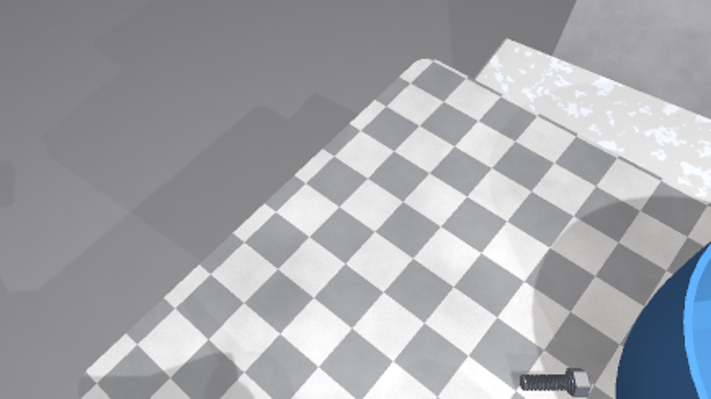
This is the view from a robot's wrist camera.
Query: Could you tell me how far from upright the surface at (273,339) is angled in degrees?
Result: 90 degrees
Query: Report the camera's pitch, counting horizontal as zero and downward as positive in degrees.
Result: 57 degrees
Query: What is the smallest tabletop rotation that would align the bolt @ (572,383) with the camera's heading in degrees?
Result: 86 degrees
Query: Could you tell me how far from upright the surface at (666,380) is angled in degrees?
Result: 1 degree
